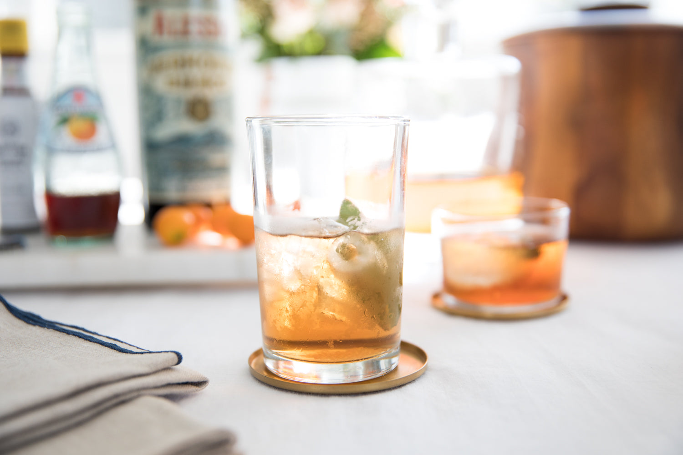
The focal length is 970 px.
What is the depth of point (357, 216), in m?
0.447
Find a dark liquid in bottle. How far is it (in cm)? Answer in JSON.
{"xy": [82, 215], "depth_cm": 69.8}
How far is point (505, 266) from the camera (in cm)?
56.5
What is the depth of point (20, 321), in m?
0.495
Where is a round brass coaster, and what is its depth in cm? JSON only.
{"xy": [384, 382], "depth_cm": 44.7}
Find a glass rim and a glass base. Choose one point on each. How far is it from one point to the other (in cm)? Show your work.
Glass rim: pixel (328, 119), depth ≈ 44.0 cm
Glass base: pixel (331, 368), depth ≈ 44.6 cm
Gap in the image plane ≈ 11.4 cm
Depth gap = 44.6 − 44.0 = 0.6 cm
Distance = √(gap in the image plane² + depth gap²) = √(11.4² + 0.6²) = 11.4 cm
